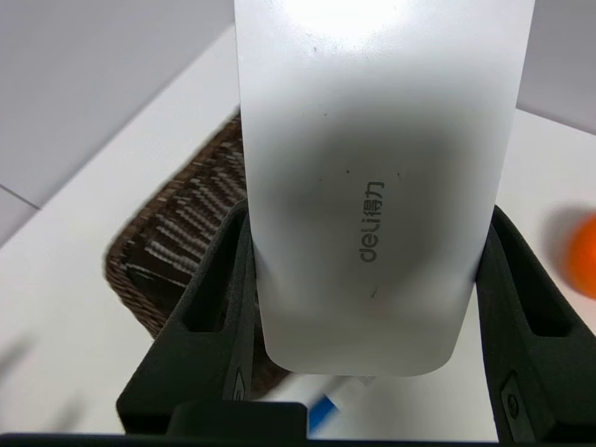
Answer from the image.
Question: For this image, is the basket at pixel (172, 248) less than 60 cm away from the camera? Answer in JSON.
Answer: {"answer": true}

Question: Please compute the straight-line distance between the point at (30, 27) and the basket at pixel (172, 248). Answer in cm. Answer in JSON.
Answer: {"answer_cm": 31.4}

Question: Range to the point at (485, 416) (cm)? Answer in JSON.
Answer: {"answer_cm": 30.7}

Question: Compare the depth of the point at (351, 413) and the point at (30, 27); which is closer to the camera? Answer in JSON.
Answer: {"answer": "point at (351, 413)"}

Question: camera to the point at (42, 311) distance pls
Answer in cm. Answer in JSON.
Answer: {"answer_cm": 45.9}

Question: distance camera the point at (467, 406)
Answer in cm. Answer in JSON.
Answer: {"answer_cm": 31.4}

